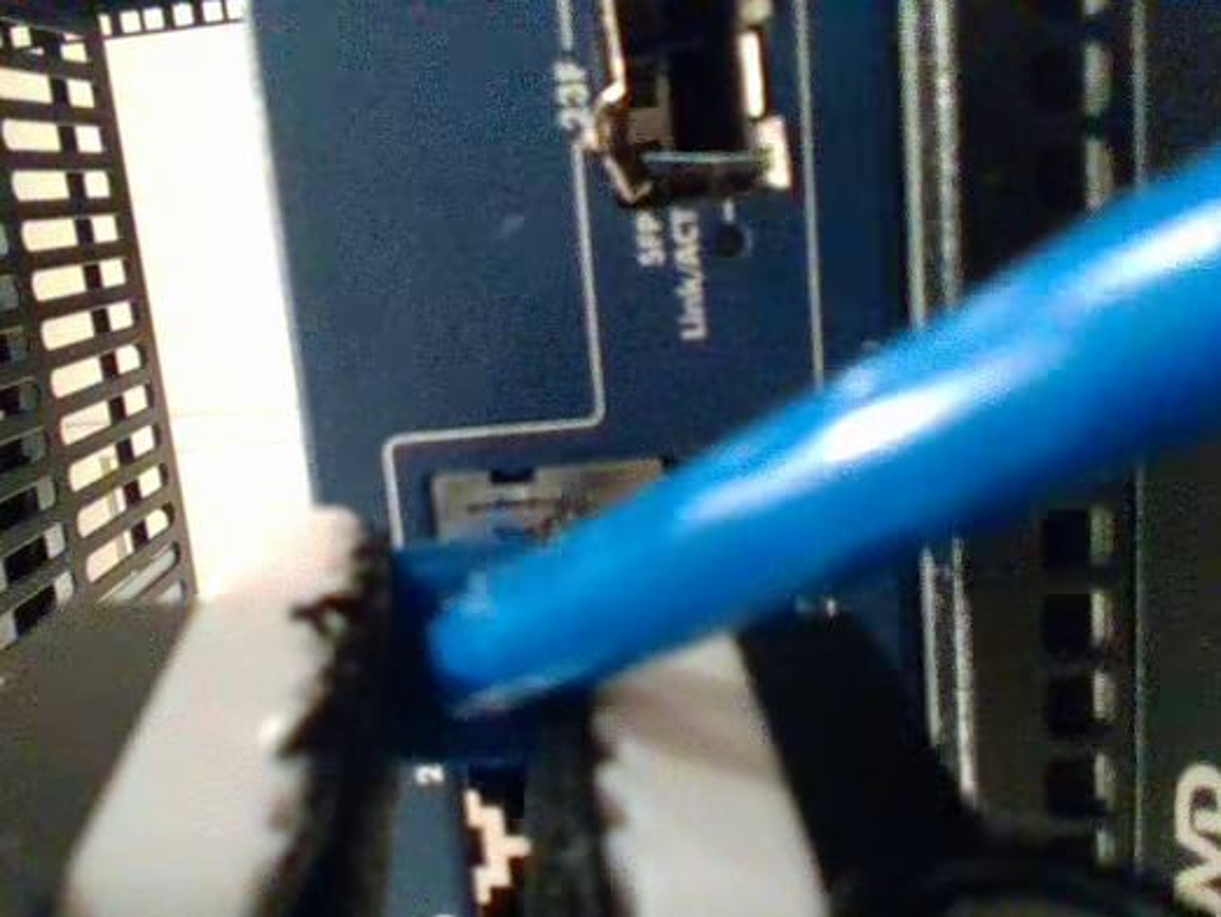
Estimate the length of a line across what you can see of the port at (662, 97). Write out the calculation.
Real size ≈ 1.2 cm
Edge pixels: (596, 104), (768, 87)
Size in pixels = √((768 − 596)² + (104 − 87)²) = 173 px
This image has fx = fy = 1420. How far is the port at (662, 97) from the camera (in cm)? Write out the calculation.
Depth = focal length × real size ÷ size in pixels = 1420 × 1.2 ÷ 173 = 9.8 cm
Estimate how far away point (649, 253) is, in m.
0.104
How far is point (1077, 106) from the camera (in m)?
0.090
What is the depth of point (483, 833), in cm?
11.7
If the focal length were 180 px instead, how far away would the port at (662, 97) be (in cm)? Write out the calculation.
Depth = focal length × real size ÷ size in pixels = 180 × 1.2 ÷ 173 = 1.2 cm
